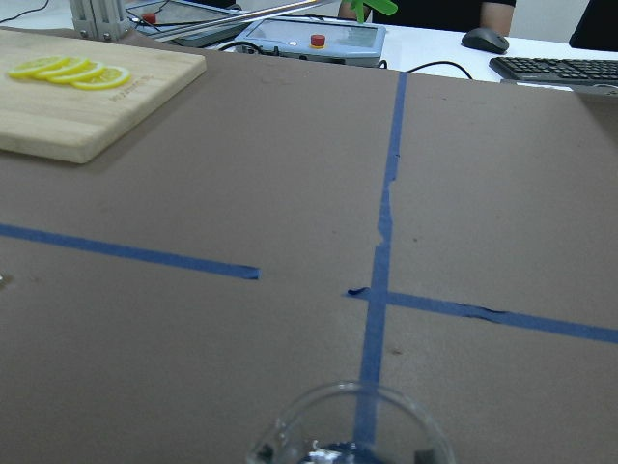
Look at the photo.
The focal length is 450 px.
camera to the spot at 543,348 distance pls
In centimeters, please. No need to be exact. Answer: 23cm
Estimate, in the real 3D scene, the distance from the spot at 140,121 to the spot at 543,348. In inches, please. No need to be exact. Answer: 15in
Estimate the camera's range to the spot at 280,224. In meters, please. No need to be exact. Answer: 0.31m
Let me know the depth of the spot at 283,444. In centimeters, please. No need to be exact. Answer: 19cm
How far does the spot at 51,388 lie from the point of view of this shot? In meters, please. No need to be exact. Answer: 0.20m
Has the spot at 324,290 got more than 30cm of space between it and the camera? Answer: No
